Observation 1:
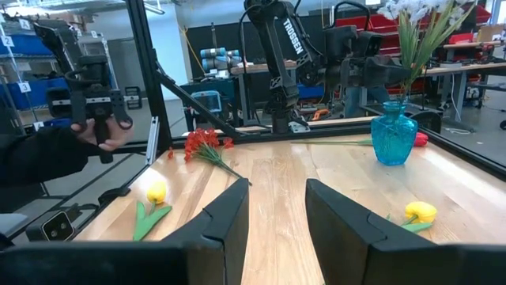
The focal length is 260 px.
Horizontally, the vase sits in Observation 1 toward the right.
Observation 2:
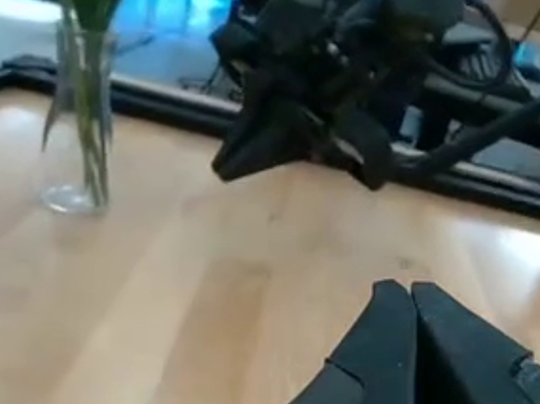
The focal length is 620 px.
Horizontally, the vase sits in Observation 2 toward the left.
